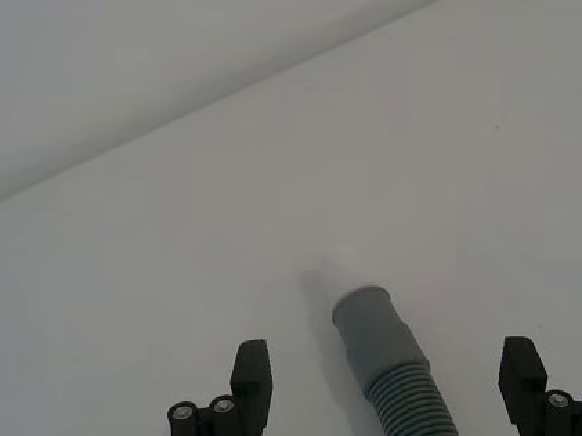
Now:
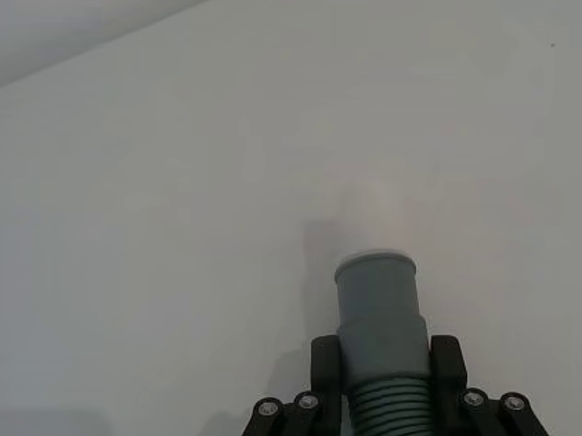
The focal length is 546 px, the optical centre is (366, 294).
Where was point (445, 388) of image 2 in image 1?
moved
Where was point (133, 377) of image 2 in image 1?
[159, 410]
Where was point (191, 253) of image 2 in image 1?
[205, 311]
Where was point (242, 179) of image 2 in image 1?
[246, 249]
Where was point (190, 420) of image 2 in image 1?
out of view
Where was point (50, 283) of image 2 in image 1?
[92, 338]
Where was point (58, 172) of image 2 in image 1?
[98, 249]
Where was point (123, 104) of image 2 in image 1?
[150, 192]
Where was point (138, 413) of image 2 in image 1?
out of view
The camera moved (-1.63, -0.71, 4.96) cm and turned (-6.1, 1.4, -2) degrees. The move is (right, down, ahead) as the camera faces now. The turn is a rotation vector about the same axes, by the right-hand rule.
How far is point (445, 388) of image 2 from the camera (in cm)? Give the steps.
In image 1: it moved, so can't triangulate
Estimated depth ≈ 15.2 cm
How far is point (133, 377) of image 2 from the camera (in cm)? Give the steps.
In image 1: (159, 410)
Lens distortion: small
Without the rotation = (159, 410) rotated by (6.1, -1.4, 2) degrees = (144, 344)
Shift in y = 344 - 377 = -33 px
Pixels from centre = 344 - 294 = 50 px
Depth = (focal length * move down - pixels from centre * move ahead) / shift = (546 * (-0.71) - 50 * 4.96) / (-33) = (-387.66 - 248) / (-33) = -635.66 / (-33) = 19.3 cm
